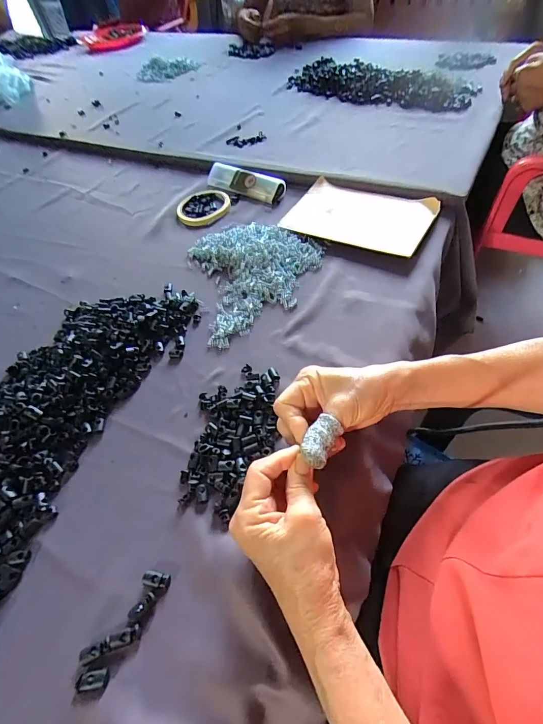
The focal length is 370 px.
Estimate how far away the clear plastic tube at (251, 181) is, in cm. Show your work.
Edge pixels: (208, 174), (284, 194)
Actual size: about 14.0 cm
Size in the image = sqrt((284 - 208)^2 + (194 - 174)^2) = 79 px
Depth = focal length * actual size / size in the image = 370 * 14.0 / 79 = 65.6 cm
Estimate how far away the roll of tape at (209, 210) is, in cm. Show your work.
Edge pixels: (177, 217), (230, 199)
Actual size: about 9.7 cm
Size in the image = sqrt((230 - 177)^2 + (217 - 199)^2) = 56 px
Depth = focal length * actual size / size in the image = 370 * 9.7 / 56 = 64.1 cm
